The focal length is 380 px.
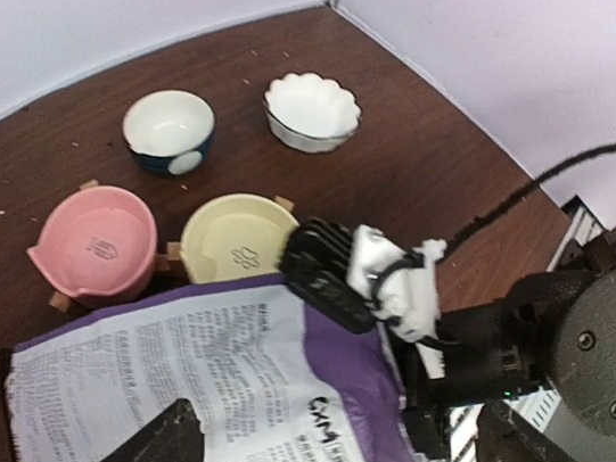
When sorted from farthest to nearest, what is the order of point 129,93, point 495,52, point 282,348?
point 495,52
point 129,93
point 282,348

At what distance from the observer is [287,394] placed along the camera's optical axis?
20.7cm

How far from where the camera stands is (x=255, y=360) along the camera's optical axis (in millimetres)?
224

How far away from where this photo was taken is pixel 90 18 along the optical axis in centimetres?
46.9

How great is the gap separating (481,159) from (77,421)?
2.168 feet

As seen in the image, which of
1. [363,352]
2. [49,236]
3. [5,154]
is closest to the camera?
[363,352]

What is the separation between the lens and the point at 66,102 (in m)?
0.488

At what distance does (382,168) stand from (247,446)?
435 millimetres

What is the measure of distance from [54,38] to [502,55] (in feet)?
2.528

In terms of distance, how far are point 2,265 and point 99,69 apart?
1.161ft

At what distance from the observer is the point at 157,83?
1.779 ft

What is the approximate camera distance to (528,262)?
0.521 m

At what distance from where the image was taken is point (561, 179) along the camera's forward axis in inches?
25.43

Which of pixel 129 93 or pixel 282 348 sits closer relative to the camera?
pixel 282 348

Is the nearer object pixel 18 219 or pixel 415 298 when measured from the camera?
pixel 415 298

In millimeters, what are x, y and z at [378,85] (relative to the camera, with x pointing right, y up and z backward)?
(125, 262, -649)

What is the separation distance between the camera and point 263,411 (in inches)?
8.01

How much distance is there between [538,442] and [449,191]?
527 millimetres

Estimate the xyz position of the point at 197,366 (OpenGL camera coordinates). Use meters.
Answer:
(-0.070, -0.085, -0.225)

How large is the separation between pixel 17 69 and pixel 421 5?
0.748 meters

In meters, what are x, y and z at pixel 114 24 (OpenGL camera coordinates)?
(-0.319, 0.330, -0.507)

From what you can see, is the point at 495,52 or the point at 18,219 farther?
the point at 495,52

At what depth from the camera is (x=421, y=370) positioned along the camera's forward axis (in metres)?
0.169
